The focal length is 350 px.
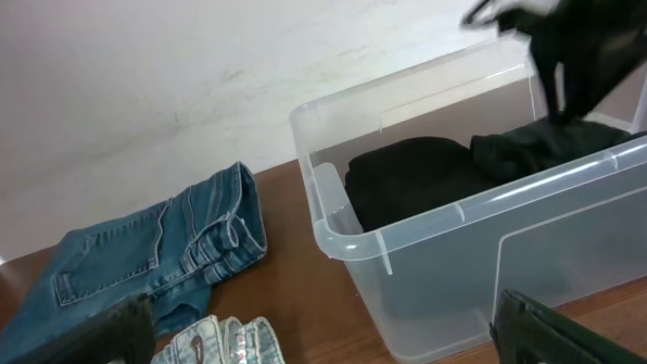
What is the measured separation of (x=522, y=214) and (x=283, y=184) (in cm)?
41.9

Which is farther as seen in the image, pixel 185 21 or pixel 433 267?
pixel 185 21

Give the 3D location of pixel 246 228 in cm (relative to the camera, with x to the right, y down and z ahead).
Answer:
(-8.4, 5.1, 38.9)

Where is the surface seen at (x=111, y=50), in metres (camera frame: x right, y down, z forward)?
(-0.321, -0.199, 0.534)

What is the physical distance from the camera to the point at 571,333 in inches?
2.66

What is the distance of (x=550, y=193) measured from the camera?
0.173m

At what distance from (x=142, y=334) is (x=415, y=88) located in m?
0.385

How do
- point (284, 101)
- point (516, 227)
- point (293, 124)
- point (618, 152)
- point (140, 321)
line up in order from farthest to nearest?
point (284, 101) > point (293, 124) > point (516, 227) > point (618, 152) > point (140, 321)

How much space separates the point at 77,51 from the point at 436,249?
596 mm

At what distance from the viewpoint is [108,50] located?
1.753ft

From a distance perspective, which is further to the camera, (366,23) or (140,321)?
(366,23)

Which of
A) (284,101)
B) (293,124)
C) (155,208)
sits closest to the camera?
(293,124)

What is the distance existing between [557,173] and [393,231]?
0.086 metres

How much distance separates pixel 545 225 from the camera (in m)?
0.198

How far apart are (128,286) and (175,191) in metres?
0.276

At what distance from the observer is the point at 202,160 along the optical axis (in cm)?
62.0

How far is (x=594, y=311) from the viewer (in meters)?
0.243

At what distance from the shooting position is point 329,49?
1.855 ft

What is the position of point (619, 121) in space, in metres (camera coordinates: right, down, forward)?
(0.354, -0.073, 0.413)

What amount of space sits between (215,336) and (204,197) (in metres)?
0.239

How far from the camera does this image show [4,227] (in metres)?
0.638

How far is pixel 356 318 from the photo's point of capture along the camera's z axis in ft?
1.001

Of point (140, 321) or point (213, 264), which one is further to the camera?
point (213, 264)
